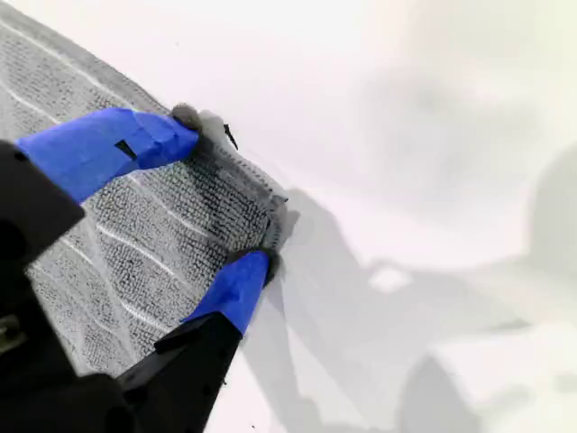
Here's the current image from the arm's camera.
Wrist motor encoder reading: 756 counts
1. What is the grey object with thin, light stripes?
A striped cloth towel
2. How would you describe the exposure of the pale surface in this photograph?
The pale surface is very bright and appears overexposed in places.
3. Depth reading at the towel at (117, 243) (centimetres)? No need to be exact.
About 16cm from the camera.
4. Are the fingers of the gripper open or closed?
The gripper is open, with its two fingers clearly apart.
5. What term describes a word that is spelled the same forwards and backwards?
A palindrome
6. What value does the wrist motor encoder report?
The wrist motor encoder reports 756 counts.
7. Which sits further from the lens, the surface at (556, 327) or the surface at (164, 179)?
The surface at (164, 179) is farther.
